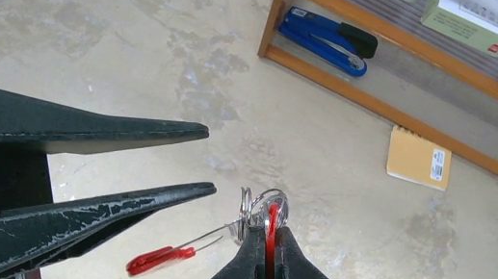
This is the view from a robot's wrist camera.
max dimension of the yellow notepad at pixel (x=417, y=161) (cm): 10.4
